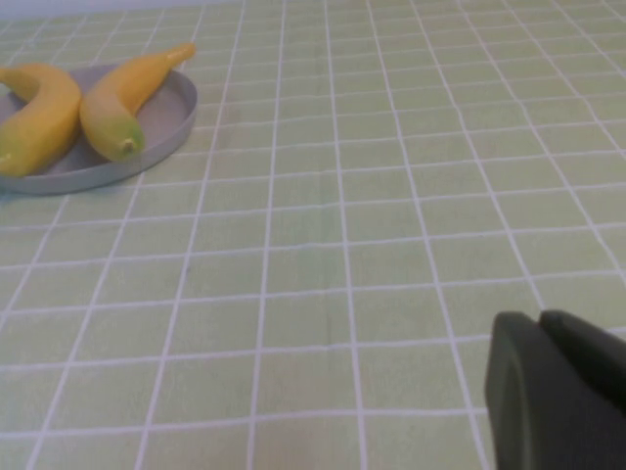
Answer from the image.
the point at (89, 196) distance to camera - 17.2 in.
the point at (453, 68) to the point at (89, 196) straight line - 13.4 in.
farther from viewpoint the point at (625, 157) vs the point at (595, 232) - The point at (625, 157).
measured depth of the point at (509, 145) - 17.4 in.
the point at (566, 128) or the point at (453, 68) farther away - The point at (453, 68).
the point at (505, 420) range from camera - 3.3 in.
est. distance the point at (595, 232) to the point at (566, 128) - 5.0 in.
range the point at (505, 420) to the point at (509, 145) - 15.4 in.
